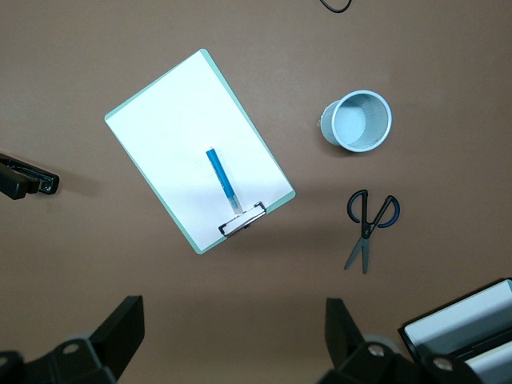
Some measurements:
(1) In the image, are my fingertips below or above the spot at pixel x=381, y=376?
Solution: Above
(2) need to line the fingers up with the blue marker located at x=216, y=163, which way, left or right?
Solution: left
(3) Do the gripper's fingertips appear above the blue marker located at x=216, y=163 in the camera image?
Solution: Nope
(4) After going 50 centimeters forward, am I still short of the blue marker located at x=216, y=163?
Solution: Nope
